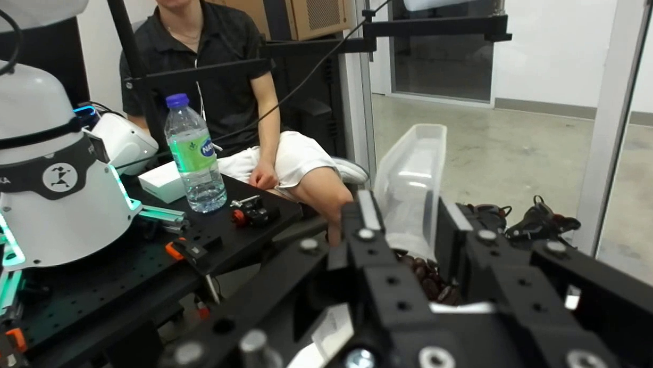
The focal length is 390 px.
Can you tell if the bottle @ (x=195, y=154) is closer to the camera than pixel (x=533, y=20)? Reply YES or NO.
YES
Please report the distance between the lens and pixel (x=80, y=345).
447 mm
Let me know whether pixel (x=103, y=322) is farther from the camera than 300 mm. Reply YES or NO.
YES
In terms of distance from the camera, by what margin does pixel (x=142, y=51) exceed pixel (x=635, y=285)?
1355 mm
